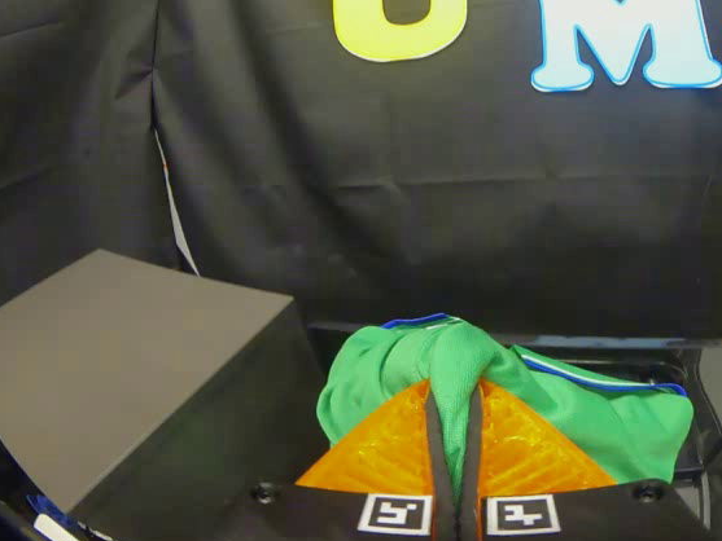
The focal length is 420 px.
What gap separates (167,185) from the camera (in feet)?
3.35

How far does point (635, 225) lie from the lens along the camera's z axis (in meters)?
0.66

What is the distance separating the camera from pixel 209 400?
296 millimetres

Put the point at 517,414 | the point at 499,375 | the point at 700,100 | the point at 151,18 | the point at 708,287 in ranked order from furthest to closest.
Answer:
the point at 151,18 → the point at 708,287 → the point at 700,100 → the point at 499,375 → the point at 517,414

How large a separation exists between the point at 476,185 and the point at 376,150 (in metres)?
0.22

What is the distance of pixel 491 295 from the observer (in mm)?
864

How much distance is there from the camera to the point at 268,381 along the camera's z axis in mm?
362

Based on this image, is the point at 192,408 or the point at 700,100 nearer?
the point at 192,408

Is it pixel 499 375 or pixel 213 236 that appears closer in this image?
pixel 499 375

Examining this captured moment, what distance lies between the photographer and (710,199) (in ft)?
1.87

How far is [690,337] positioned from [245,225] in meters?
1.09

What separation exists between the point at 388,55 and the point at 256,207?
1.686ft

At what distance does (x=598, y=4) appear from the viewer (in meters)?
0.50

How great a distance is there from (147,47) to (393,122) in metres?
0.69

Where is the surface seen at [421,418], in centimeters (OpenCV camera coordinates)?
(1.5, 4.9, 11.5)

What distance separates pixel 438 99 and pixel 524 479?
0.78m

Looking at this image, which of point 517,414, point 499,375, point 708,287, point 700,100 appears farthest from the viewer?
point 708,287

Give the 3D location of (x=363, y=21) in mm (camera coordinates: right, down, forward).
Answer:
(-25, -566, 718)

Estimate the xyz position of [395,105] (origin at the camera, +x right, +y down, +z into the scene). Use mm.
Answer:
(57, -368, 773)

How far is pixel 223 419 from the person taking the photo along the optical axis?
1.012 ft

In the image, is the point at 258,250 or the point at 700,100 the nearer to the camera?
the point at 700,100

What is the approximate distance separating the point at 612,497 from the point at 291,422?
1.213ft

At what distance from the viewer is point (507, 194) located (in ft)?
2.45
